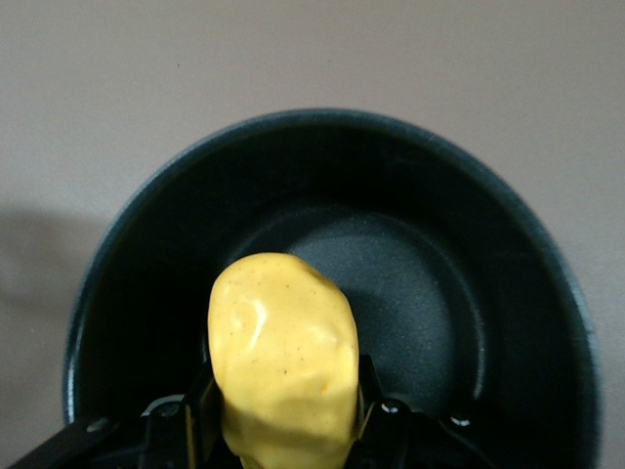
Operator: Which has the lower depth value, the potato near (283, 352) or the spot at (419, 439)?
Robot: Going with the spot at (419, 439).
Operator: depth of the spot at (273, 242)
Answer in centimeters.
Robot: The depth is 19.9 centimeters.
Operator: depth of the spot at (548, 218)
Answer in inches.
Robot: Close to 7.4 inches.
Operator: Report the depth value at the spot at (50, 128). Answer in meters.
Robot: Looks like 0.256 meters.
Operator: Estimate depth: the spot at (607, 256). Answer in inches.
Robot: It's 7.1 inches away.
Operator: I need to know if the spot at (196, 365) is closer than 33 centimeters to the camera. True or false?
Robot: true
